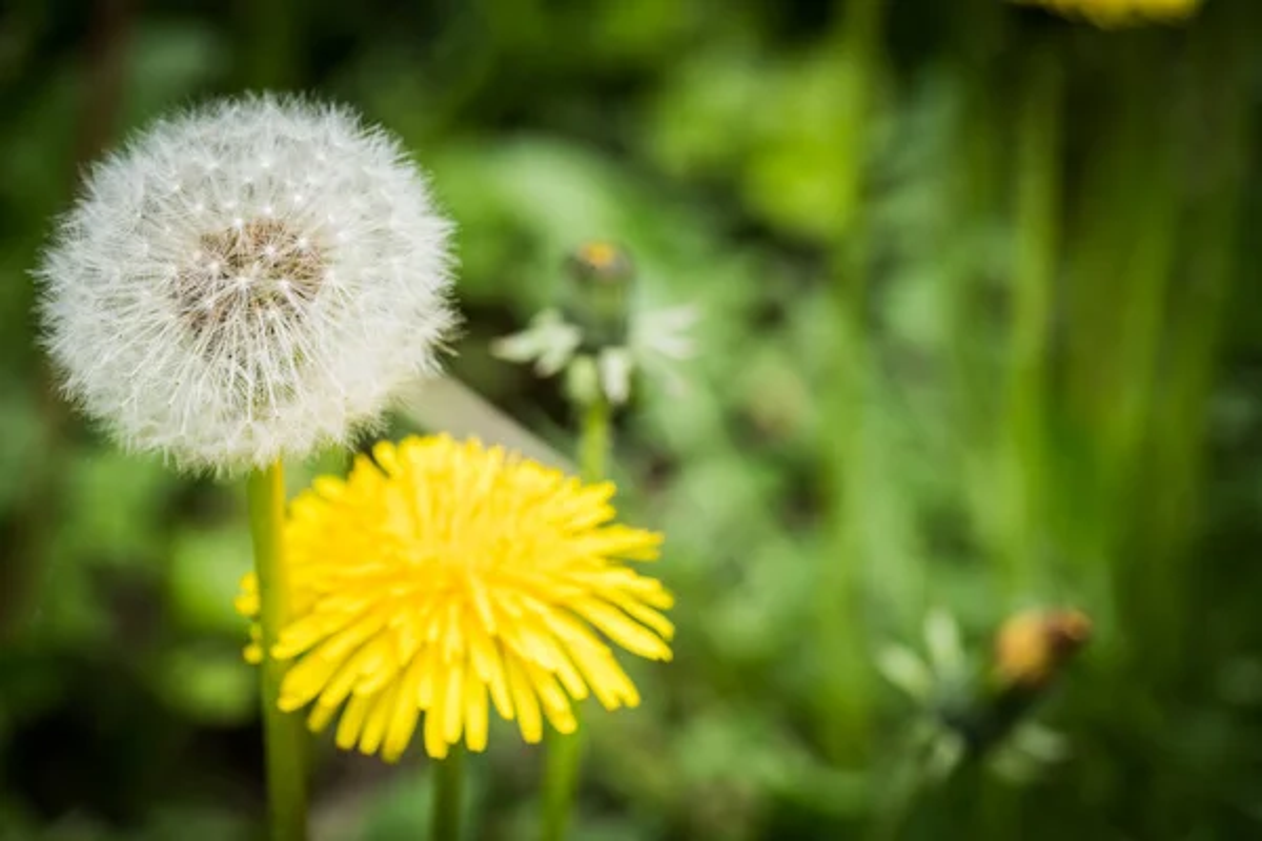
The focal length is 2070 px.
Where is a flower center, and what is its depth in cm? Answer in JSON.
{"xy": [249, 276], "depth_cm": 20.2}
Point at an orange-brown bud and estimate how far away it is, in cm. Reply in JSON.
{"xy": [1037, 646], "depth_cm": 26.3}
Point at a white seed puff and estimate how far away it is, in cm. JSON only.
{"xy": [247, 282], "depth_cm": 20.2}
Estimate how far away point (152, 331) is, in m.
0.205
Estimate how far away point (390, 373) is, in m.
0.211
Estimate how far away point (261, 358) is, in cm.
20.2
